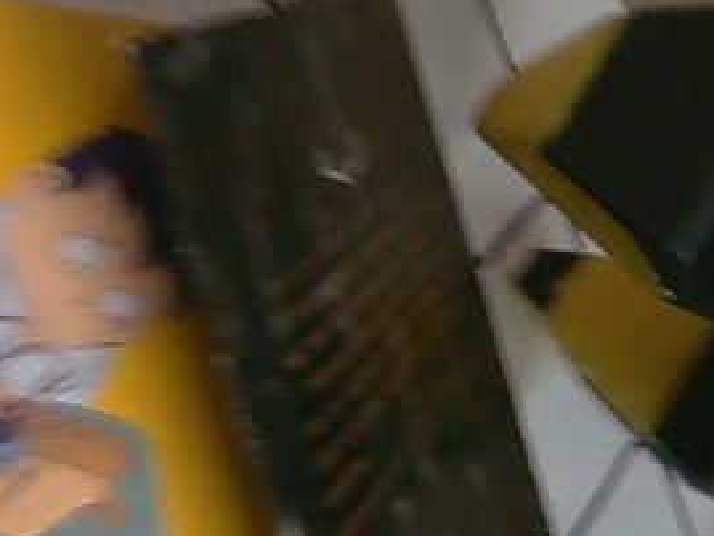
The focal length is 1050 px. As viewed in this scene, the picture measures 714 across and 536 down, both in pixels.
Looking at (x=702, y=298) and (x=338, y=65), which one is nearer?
(x=702, y=298)

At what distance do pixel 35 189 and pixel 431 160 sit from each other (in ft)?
0.452

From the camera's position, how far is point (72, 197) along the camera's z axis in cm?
18.9

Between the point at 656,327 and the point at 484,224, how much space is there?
0.061m

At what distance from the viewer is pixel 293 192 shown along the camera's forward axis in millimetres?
215

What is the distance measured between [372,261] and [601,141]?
56 millimetres

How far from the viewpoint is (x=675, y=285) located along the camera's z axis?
215 mm

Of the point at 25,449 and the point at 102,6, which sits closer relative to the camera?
the point at 25,449

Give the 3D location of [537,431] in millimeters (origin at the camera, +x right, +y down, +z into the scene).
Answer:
(57, 54, 358)

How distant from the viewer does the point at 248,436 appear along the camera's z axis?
18.7 cm

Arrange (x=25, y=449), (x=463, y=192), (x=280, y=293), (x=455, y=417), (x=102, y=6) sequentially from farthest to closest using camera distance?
(x=463, y=192) > (x=455, y=417) > (x=102, y=6) > (x=280, y=293) > (x=25, y=449)

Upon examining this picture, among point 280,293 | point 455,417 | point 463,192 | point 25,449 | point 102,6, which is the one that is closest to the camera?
point 25,449

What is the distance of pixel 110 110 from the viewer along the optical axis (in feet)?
0.644

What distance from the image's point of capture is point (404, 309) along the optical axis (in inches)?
10.23

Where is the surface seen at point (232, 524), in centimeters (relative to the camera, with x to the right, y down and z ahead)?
(-2.4, 5.0, 20.3)

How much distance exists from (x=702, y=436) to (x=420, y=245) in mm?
97

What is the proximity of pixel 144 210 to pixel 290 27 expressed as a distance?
56 millimetres

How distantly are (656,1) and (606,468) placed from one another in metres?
0.203

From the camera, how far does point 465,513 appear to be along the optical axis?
10.75 inches

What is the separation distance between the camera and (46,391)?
0.593 feet

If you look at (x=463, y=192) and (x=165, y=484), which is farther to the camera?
(x=463, y=192)

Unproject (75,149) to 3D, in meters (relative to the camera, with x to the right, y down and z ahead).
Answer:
(-0.052, -0.022, 0.190)

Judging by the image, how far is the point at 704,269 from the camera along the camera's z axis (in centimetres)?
21.0
